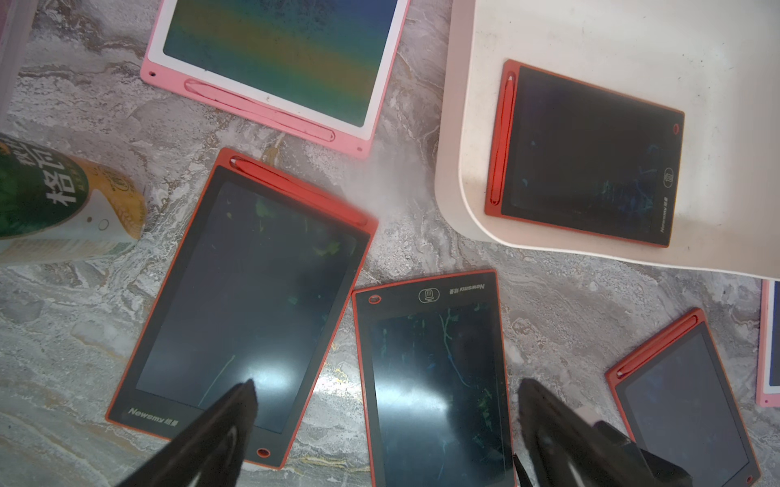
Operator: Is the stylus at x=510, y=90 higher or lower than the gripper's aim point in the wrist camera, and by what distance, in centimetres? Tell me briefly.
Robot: Approximately 8.9 cm up.
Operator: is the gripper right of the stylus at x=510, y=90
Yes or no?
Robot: no
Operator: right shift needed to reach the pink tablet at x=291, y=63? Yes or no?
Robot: no
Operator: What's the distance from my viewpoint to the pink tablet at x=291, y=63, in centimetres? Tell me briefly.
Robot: 23.5 cm or so.
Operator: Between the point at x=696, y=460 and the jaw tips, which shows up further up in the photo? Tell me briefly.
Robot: The jaw tips are further up in the photo.
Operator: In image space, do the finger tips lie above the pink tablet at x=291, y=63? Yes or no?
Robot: No.
